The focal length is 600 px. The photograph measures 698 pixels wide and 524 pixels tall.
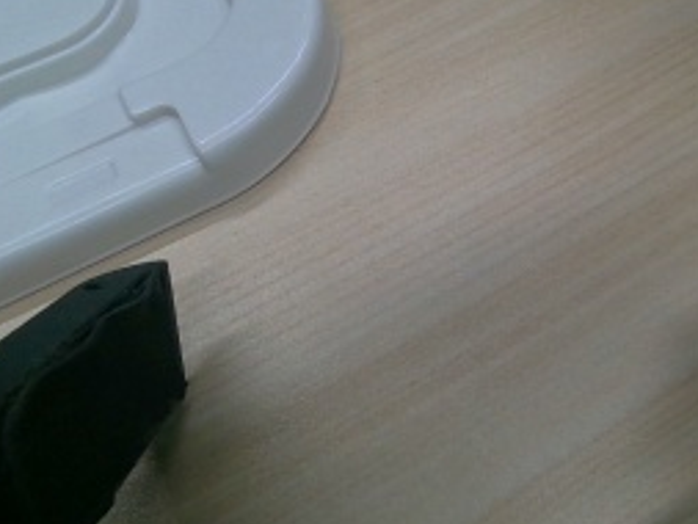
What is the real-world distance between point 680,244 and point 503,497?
0.060 metres

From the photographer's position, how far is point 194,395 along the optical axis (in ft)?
0.358

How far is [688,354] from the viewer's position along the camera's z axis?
0.103 m

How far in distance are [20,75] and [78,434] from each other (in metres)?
0.088

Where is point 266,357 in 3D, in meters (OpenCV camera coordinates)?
(-0.015, 0.017, 0.111)

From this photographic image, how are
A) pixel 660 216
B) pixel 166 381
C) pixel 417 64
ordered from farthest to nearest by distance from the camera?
1. pixel 417 64
2. pixel 660 216
3. pixel 166 381

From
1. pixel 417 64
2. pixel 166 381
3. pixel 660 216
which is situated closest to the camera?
pixel 166 381

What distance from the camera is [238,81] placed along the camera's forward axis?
12.0 centimetres

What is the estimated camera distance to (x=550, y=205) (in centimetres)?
11.7

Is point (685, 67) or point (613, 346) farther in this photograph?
point (685, 67)

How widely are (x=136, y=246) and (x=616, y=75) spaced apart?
4.25 inches

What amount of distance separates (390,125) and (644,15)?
0.222ft

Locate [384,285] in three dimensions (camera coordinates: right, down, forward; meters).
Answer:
(0.007, 0.004, 0.114)

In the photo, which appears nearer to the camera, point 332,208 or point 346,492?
point 346,492

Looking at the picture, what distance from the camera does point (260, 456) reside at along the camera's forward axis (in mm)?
104

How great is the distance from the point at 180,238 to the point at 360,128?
0.141 feet

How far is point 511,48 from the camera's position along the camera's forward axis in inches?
5.24

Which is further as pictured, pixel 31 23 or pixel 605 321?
pixel 31 23

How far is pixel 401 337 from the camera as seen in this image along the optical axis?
10.9cm

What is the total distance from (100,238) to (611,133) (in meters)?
0.104

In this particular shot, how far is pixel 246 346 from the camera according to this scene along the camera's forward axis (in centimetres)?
11.2

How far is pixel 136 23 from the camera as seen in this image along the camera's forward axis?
0.134m

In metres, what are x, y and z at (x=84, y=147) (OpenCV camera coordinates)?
(-0.049, -0.022, 0.119)
